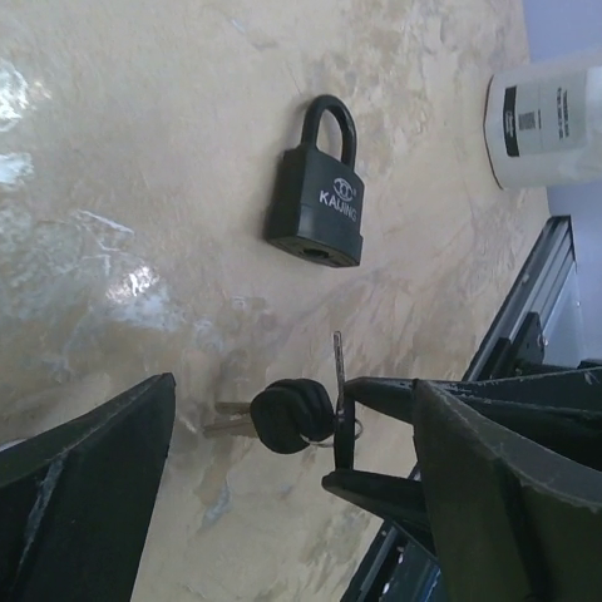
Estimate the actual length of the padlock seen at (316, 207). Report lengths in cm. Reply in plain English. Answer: The estimate for the length of the padlock seen at (316, 207) is 8.9 centimetres.
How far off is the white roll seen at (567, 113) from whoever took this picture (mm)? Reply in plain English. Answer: The depth of the white roll seen at (567, 113) is 403 millimetres.
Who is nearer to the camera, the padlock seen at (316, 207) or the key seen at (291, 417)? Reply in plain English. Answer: Between the padlock seen at (316, 207) and the key seen at (291, 417), the one more in the foreground is the key.
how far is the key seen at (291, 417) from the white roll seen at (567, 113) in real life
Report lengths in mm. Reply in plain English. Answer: The key seen at (291, 417) lies at a distance from the white roll seen at (567, 113) of about 369 millimetres.
